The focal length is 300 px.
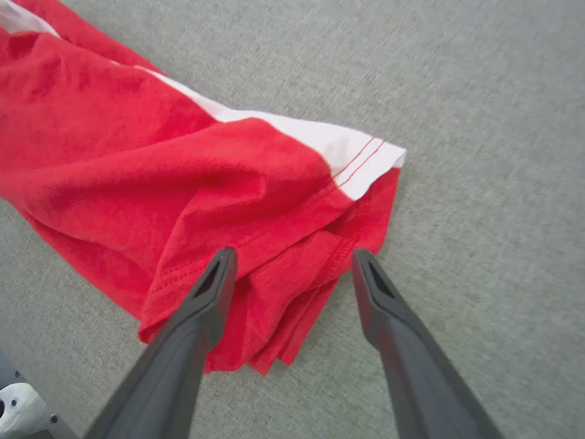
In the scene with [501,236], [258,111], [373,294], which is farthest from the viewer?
[258,111]

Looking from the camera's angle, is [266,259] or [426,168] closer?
[266,259]

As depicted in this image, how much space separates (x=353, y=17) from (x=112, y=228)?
21.1 centimetres

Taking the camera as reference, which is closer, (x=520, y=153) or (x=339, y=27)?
(x=520, y=153)

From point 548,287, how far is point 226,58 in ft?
0.760

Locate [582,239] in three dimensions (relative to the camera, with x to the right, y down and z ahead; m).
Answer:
(0.152, 0.011, 0.151)

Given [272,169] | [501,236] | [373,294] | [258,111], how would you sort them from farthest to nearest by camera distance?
1. [258,111]
2. [501,236]
3. [272,169]
4. [373,294]

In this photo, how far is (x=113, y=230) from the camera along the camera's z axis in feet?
0.471

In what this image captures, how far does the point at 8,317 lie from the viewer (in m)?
0.177

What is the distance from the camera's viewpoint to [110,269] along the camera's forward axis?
15.3cm

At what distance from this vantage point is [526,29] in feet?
0.678

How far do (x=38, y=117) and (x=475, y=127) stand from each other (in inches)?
9.99

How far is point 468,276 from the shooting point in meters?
0.149

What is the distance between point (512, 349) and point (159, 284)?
0.165 meters

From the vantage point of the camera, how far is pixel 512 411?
130mm

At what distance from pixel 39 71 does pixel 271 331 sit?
203 millimetres

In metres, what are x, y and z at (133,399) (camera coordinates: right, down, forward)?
(-0.031, 0.035, 0.058)

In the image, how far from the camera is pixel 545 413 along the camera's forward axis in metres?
0.129

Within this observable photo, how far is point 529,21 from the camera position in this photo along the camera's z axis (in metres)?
0.210

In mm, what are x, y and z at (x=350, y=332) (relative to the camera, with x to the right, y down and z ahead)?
(28, 55, 146)

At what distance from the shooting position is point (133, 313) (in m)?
0.149

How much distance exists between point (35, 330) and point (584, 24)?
0.427 meters
